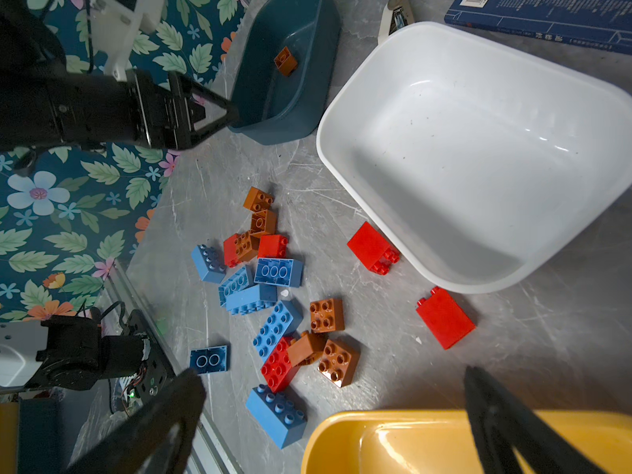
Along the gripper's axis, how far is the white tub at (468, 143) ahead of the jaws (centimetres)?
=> 21.3 centimetres
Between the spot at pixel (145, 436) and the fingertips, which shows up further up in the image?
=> the fingertips
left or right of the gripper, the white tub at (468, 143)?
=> right
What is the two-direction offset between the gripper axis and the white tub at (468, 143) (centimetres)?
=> 14.2 centimetres to the right, 3.9 centimetres up
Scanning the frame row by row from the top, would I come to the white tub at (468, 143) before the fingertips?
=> yes
